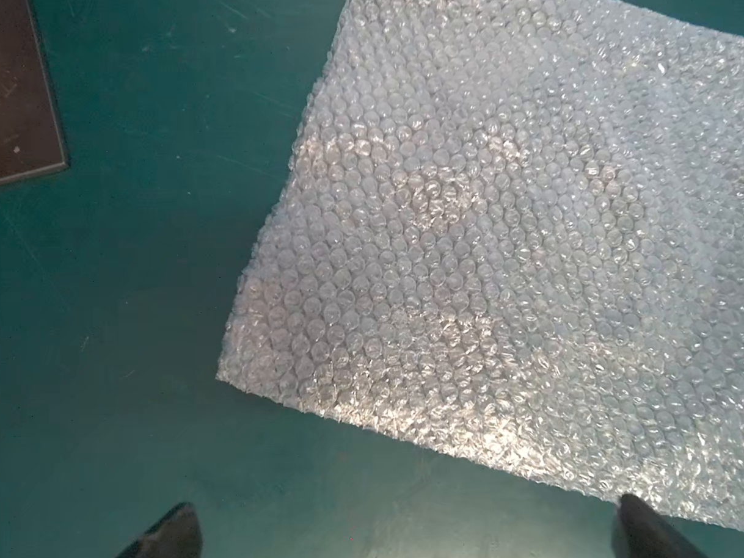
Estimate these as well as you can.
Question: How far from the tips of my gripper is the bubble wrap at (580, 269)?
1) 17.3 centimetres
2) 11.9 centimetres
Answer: 1

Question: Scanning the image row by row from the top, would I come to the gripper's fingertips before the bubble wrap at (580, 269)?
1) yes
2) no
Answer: 2

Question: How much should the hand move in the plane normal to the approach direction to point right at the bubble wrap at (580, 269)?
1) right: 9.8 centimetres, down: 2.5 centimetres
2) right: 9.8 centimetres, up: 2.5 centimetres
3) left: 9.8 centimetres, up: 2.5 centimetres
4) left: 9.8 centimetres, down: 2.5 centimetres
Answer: 1

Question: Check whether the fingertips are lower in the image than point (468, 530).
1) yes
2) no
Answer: 2

